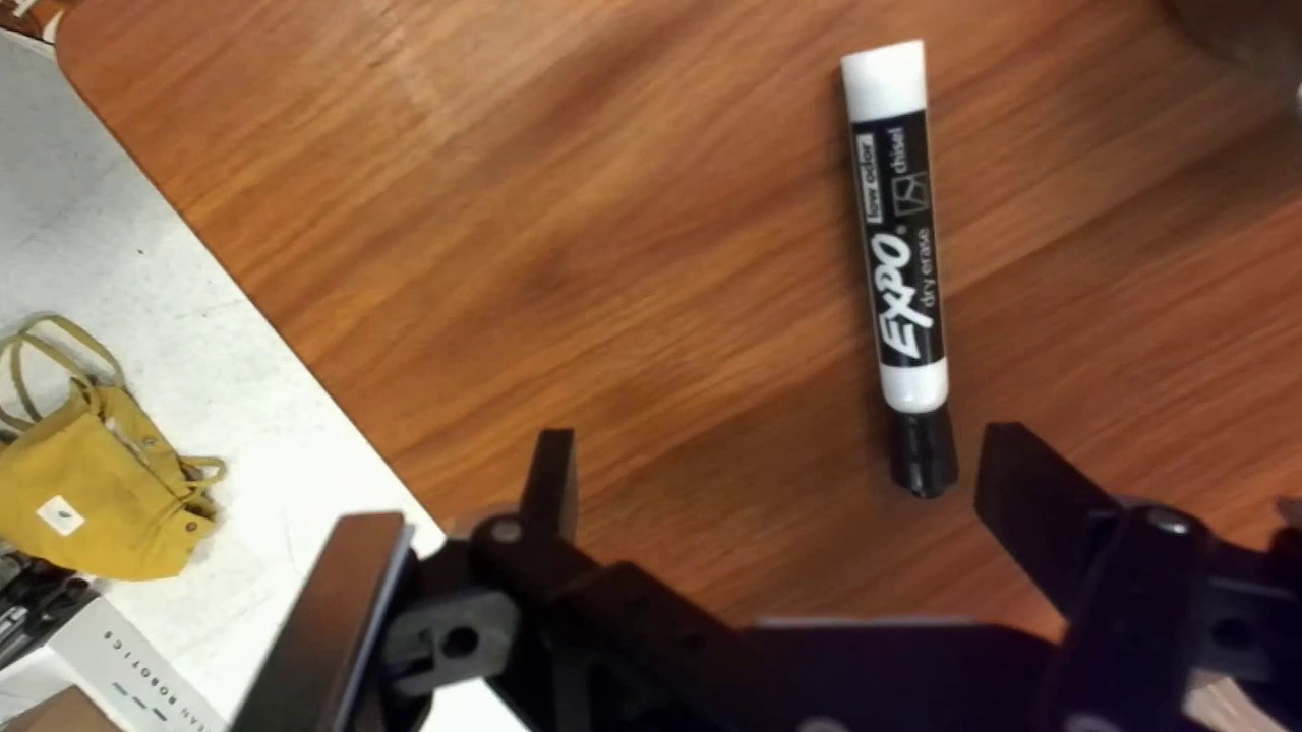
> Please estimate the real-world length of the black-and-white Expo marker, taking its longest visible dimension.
Roughly 5 inches at its longest.
